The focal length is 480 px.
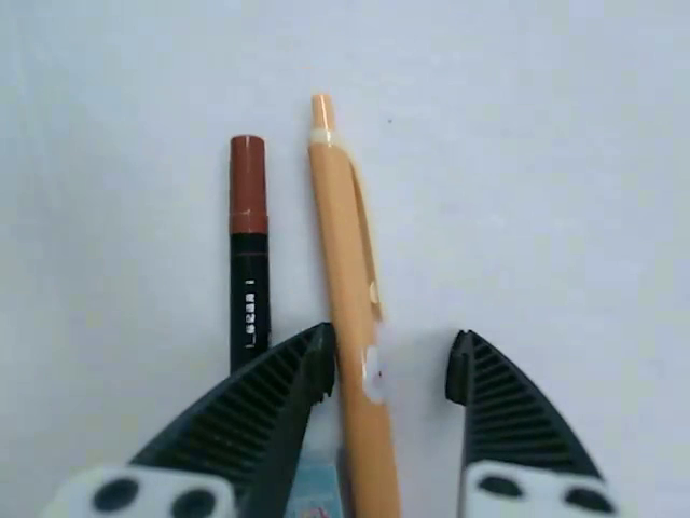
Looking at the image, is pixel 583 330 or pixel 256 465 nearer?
pixel 256 465

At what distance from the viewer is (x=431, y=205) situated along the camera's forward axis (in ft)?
0.492

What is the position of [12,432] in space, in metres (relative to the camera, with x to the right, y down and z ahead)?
(-0.102, 0.051, 0.144)

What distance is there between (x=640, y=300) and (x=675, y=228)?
0.025 meters

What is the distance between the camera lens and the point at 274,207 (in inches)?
5.87

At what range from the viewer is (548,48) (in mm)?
152

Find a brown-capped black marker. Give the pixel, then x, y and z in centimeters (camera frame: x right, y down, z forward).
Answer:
(248, 260), at (-3.1, 0.0, 14.0)

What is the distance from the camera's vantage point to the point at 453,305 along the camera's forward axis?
149 mm

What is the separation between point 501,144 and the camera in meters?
0.151

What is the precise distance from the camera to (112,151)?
147mm

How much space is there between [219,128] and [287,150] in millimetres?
22

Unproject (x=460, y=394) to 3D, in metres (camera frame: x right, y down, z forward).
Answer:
(0.025, 0.032, 0.117)

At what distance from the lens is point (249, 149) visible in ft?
0.465

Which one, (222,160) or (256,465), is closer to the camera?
(256,465)

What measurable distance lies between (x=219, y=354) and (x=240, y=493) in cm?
6.9

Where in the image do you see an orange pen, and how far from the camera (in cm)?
[348, 281], 14.0 cm

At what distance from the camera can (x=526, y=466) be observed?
0.263ft

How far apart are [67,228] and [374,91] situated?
0.101 m
